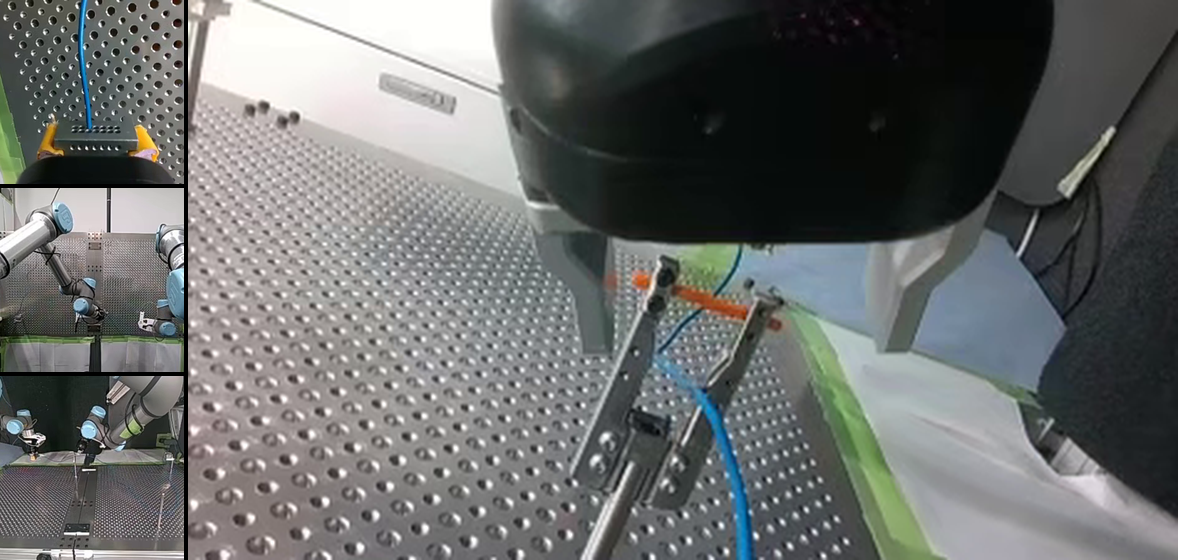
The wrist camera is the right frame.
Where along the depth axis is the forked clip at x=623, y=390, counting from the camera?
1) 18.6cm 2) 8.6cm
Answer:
1
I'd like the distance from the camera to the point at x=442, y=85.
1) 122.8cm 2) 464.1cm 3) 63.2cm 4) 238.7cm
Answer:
1
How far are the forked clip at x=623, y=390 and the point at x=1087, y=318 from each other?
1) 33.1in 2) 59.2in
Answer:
1
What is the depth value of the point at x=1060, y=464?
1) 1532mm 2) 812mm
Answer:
2
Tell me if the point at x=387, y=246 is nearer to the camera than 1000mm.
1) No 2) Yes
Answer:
2
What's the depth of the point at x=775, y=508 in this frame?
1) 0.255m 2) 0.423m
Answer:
2
